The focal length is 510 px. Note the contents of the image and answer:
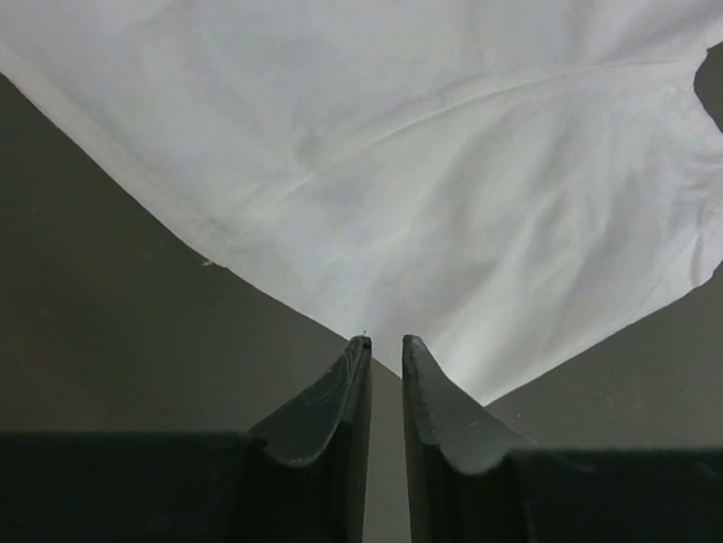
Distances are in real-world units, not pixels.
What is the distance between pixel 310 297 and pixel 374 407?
6.3 cm

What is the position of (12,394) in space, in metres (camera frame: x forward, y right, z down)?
(0.215, -0.145, 0.051)

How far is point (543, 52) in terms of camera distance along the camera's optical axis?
7.75 inches

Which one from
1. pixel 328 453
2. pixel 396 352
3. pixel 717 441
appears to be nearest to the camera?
pixel 328 453

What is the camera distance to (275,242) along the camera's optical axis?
0.681 ft

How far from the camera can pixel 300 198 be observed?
20.3 centimetres

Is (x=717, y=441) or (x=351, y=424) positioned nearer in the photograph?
(x=351, y=424)

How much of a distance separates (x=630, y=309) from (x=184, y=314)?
199mm

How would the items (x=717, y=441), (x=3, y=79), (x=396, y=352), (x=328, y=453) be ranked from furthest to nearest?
1. (x=717, y=441)
2. (x=396, y=352)
3. (x=3, y=79)
4. (x=328, y=453)

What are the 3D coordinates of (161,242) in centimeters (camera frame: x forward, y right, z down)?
(20.4, -7.9, -1.1)

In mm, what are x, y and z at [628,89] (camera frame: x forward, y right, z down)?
(202, 108, -74)

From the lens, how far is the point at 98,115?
187mm

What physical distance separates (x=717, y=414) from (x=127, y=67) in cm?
32.1

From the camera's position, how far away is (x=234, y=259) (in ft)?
0.682

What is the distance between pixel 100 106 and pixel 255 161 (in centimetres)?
5.7

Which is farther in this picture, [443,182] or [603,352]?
[603,352]

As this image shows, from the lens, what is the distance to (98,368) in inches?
8.50

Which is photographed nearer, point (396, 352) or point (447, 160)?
point (447, 160)

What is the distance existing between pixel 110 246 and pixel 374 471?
0.157m

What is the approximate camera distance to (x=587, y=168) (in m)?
0.211

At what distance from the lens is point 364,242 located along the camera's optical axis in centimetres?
21.2

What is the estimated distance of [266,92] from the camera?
0.190m

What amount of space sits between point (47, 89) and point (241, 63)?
6.7cm
